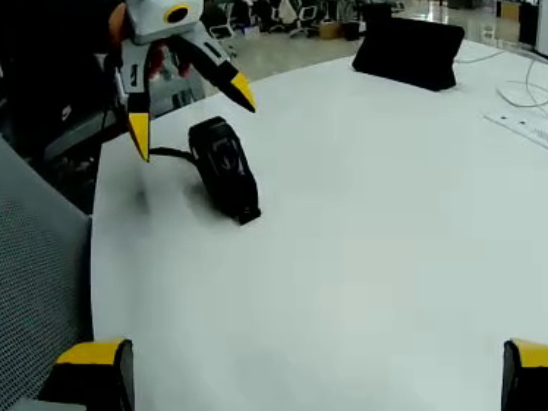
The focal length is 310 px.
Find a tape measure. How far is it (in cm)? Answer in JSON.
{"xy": [224, 169], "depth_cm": 28.4}
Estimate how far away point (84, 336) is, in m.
0.228
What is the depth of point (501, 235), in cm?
24.9
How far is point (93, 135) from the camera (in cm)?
90.1
